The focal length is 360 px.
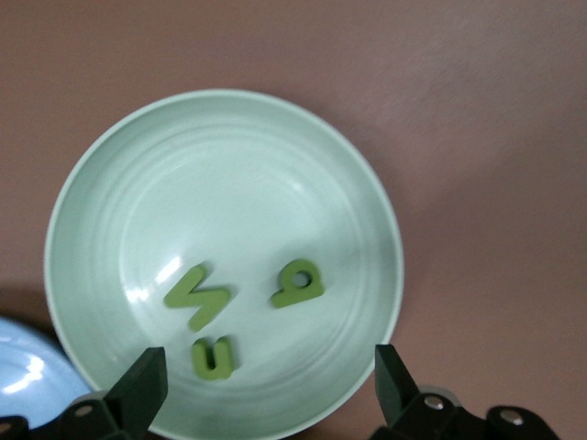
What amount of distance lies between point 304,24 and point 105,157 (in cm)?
14.0

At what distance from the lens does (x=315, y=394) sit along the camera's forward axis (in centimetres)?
20.3

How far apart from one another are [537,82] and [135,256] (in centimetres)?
26.3

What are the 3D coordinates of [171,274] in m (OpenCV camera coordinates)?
(-0.076, 0.033, 0.218)

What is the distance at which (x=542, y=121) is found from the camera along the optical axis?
0.689ft

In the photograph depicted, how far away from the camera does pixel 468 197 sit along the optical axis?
8.43 inches

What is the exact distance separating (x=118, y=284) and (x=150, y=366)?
10.3 cm

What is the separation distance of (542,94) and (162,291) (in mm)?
258

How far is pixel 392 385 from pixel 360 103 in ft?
0.52

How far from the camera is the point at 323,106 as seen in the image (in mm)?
214

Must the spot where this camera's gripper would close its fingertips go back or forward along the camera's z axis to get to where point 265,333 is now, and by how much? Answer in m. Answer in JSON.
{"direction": "forward", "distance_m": 0.053}

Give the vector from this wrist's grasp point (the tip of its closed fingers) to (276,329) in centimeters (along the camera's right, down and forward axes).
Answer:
(-0.1, 0.6, 5.2)

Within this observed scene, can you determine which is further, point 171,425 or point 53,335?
point 53,335

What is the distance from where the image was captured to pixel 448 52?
0.688ft

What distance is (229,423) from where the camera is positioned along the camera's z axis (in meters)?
0.21

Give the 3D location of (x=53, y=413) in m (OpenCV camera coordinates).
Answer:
(-0.155, 0.124, 0.226)

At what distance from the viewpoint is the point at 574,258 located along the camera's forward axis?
0.21m

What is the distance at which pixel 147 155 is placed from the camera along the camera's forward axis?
0.679ft

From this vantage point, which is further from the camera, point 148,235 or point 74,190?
point 148,235

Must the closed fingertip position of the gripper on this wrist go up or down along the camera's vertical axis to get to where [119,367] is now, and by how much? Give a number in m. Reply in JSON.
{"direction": "down", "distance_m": 0.027}

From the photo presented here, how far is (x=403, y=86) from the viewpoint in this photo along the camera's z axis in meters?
0.21

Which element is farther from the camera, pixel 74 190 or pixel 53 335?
pixel 53 335

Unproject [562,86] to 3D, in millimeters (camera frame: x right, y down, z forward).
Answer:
(158, -80, 208)

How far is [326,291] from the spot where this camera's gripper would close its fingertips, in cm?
6.0

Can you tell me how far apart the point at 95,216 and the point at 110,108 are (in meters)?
0.07
